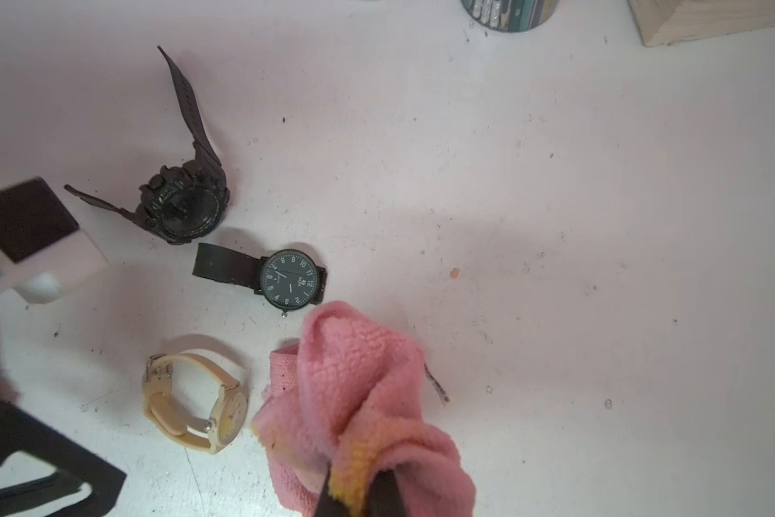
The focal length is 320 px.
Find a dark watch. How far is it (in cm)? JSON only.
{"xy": [286, 277], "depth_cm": 22.0}
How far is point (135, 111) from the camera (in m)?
0.260
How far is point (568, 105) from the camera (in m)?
0.250
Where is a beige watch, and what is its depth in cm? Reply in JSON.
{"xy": [229, 411], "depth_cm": 20.1}
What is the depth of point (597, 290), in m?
0.223
